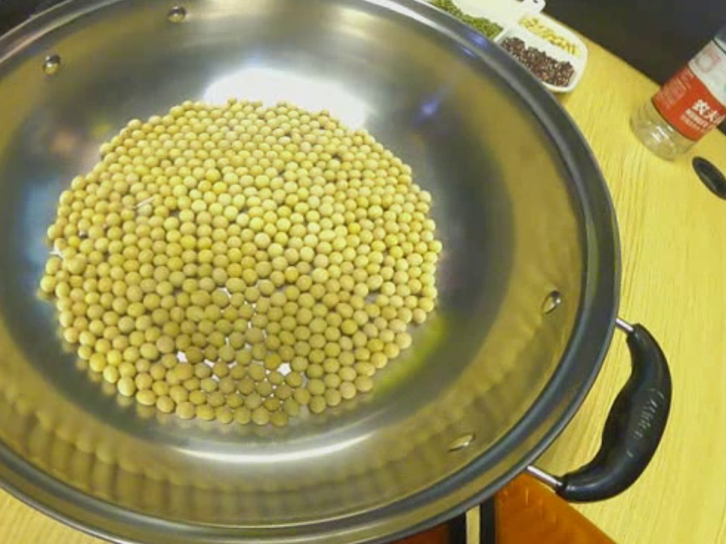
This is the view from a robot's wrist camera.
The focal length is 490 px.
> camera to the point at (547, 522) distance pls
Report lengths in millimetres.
96 mm.
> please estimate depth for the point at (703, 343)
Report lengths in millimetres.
242 mm.
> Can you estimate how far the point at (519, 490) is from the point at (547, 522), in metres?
0.018 m.
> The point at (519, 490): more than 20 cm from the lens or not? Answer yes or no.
No.
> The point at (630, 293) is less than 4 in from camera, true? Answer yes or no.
No.
